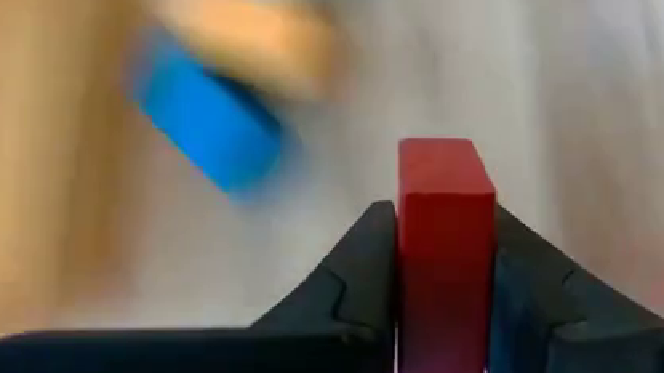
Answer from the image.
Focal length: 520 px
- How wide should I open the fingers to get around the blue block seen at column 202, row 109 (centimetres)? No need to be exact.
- ~3 cm
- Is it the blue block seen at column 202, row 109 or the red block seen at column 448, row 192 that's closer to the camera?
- the red block
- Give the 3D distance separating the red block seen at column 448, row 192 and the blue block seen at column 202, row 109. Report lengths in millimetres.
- ~153 mm
